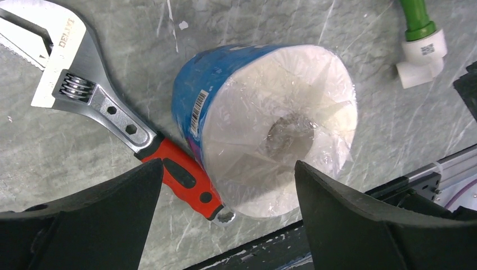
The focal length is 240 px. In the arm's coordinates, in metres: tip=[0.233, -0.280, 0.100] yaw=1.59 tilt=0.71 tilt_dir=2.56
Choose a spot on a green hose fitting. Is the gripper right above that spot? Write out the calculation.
Green hose fitting: pixel (421, 26)
Going straight down, the gripper lands at: (227, 164)
Gap right in the picture ≈ 0.252 m
Gap up in the picture ≈ 0.097 m
Picture right, in the arm's axes = (cos(yaw), sin(yaw)) = (cos(1.59), sin(1.59)) = (-0.019, 1.000)
Picture up, in the arm's axes = (-sin(yaw), cos(yaw)) = (-1.000, -0.019)
Move = gap right * picture right + gap up * picture up = 0.252 * (-0.019, 1.000) + 0.097 * (-1.000, -0.019) = (-0.102, 0.250) m
Target = tip + move = (0.233, -0.280) + (-0.102, 0.250) = (0.131, -0.030) m
Distance to move = sqrt((-0.102)^2 + 0.250^2) = 0.270 m
Lined up (within 0.02 m)? 0.270 >= 0.02, so no
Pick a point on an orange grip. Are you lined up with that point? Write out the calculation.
Orange grip: pixel (186, 178)
Going straight down, the gripper lands at: (227, 164)
Gap right in the picture ≈ -0.009 m
Gap up in the picture ≈ -0.045 m
Picture right, in the arm's axes = (cos(yaw), sin(yaw)) = (cos(1.59), sin(1.59)) = (-0.019, 1.000)
Picture up, in the arm's axes = (-sin(yaw), cos(yaw)) = (-1.000, -0.019)
Move = gap right * picture right + gap up * picture up = -0.009 * (-0.019, 1.000) + (-0.045) * (-1.000, -0.019) = (0.045, -0.008) m
Target = tip + move = (0.233, -0.280) + (0.045, -0.008) = (0.278, -0.288) m
Distance to move = sqrt(0.045^2 + (-0.008)^2) = 0.046 m
Lined up (within 0.02 m)? 0.046 >= 0.02, so no
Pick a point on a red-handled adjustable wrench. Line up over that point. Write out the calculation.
Red-handled adjustable wrench: pixel (46, 35)
Going straight down, the gripper lands at: (227, 164)
Gap right in the picture ≈ -0.092 m
Gap up in the picture ≈ 0.075 m
Picture right, in the arm's axes = (cos(yaw), sin(yaw)) = (cos(1.59), sin(1.59)) = (-0.019, 1.000)
Picture up, in the arm's axes = (-sin(yaw), cos(yaw)) = (-1.000, -0.019)
Move = gap right * picture right + gap up * picture up = -0.092 * (-0.019, 1.000) + 0.075 * (-1.000, -0.019) = (-0.073, -0.093) m
Target = tip + move = (0.233, -0.280) + (-0.073, -0.093) = (0.160, -0.373) m
Distance to move = sqrt((-0.073)^2 + (-0.093)^2) = 0.118 m
Lined up already (within 0.02 m)? 0.118 >= 0.02, so no
